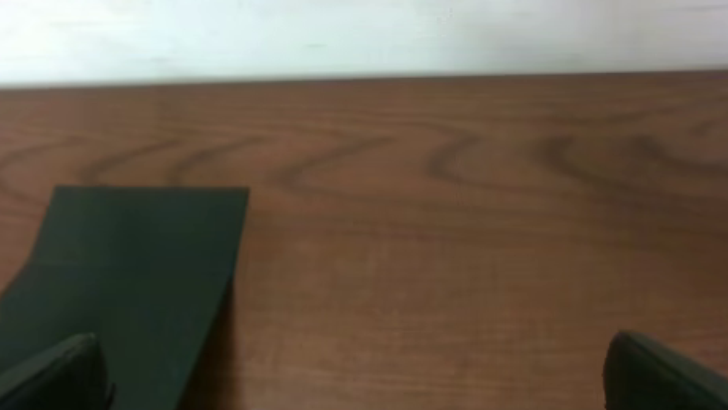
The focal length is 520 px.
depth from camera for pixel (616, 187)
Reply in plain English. Pixel (616, 187) appears at a camera distance of 41.0cm.
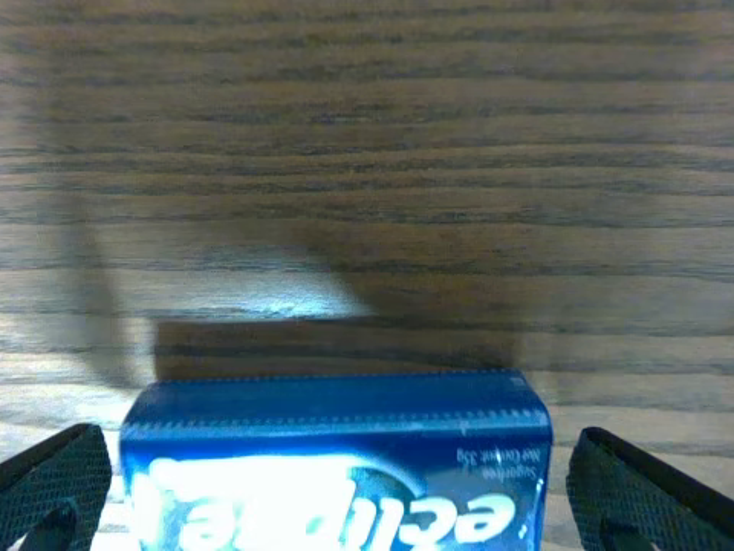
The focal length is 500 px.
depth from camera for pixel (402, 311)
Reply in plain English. Pixel (402, 311) appears at a camera distance of 10.3cm.
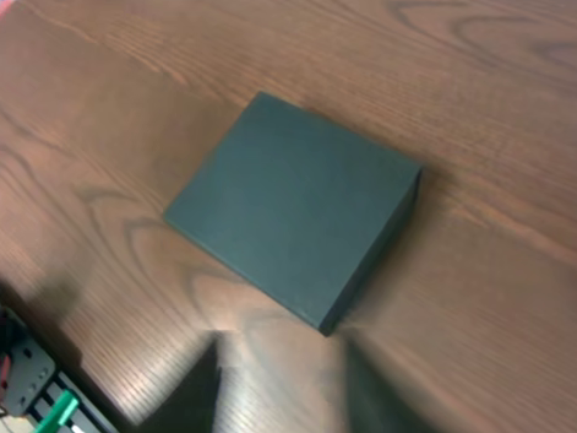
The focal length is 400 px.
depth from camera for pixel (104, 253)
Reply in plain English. Pixel (104, 253) appears at a camera distance of 51.0cm.
